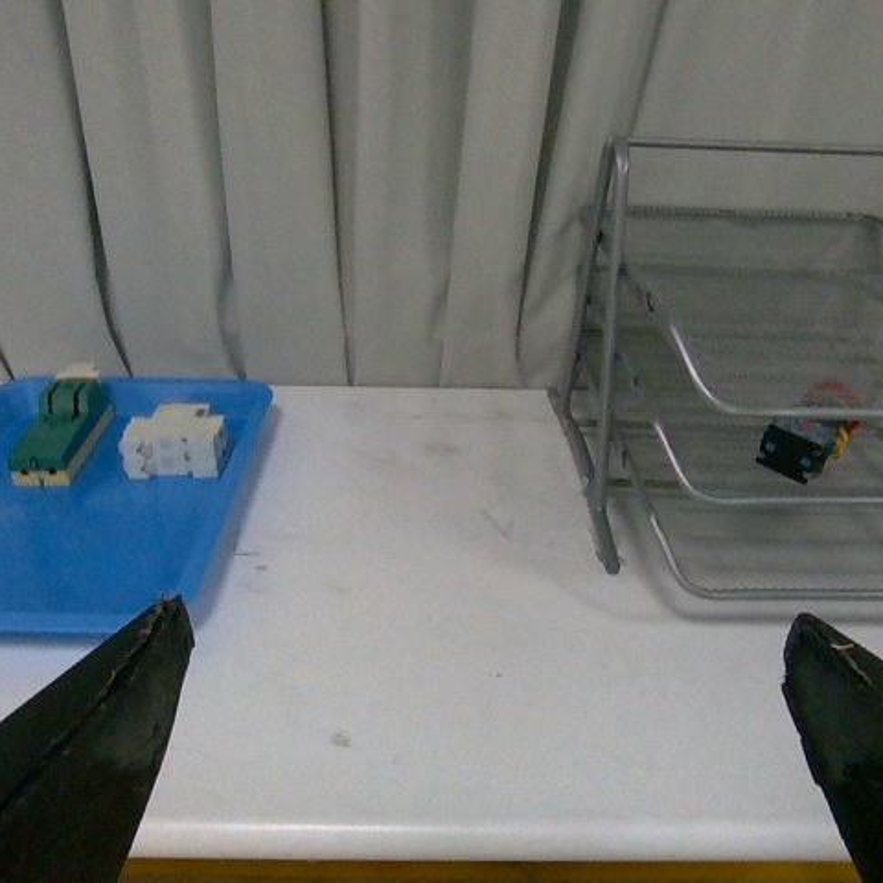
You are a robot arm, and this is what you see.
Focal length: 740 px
1. the white terminal block at 179,440, width
8.4 centimeters
